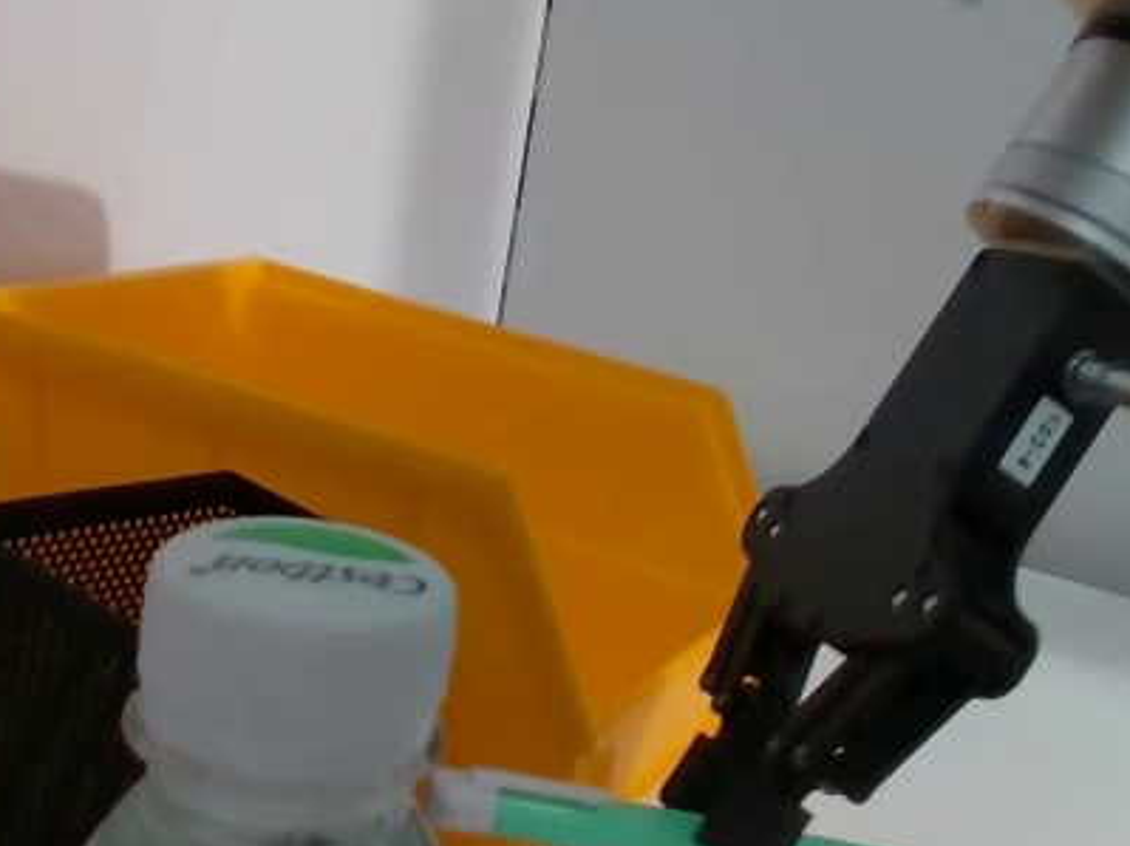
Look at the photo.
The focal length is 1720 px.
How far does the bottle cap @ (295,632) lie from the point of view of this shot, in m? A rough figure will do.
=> Its depth is about 0.17 m.
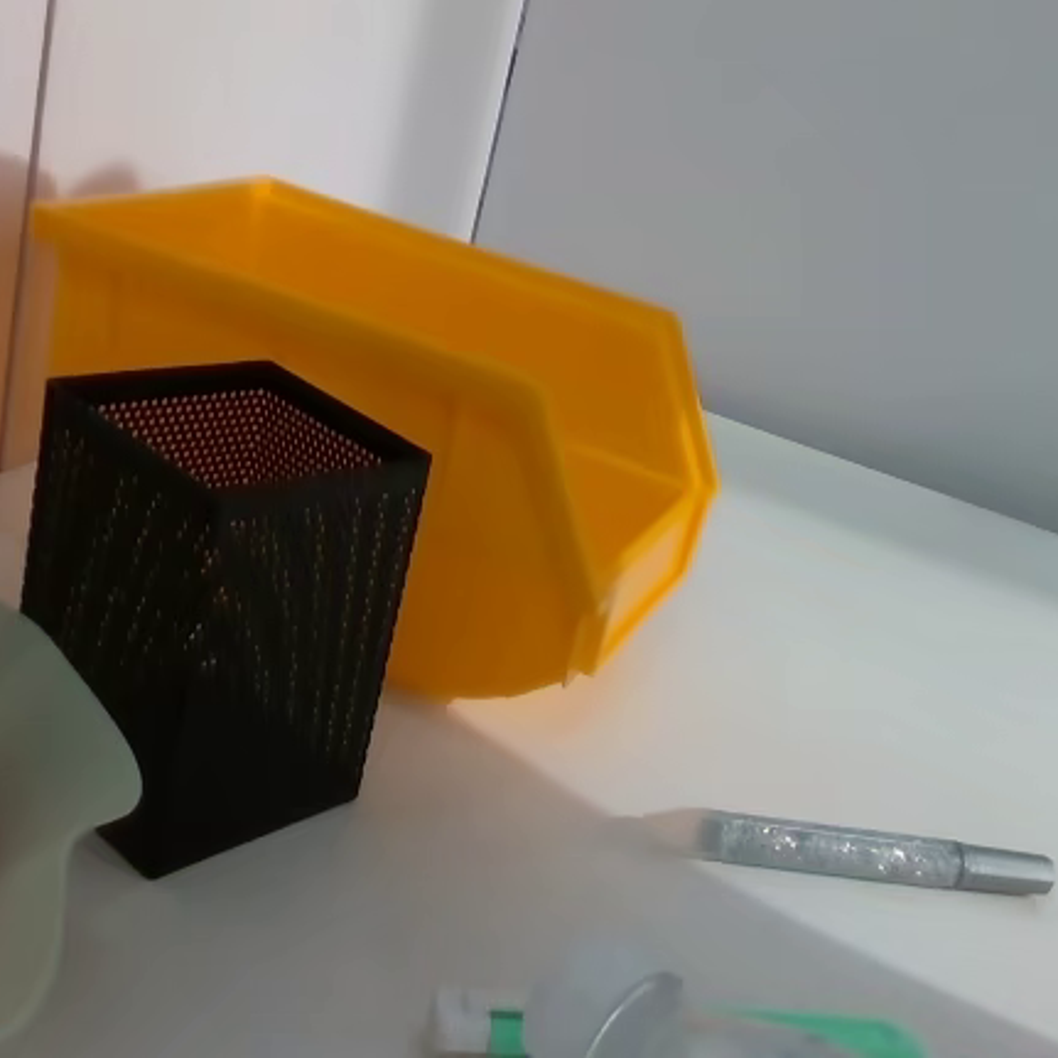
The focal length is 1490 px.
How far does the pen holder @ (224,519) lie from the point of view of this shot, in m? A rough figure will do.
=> Its depth is about 0.34 m.
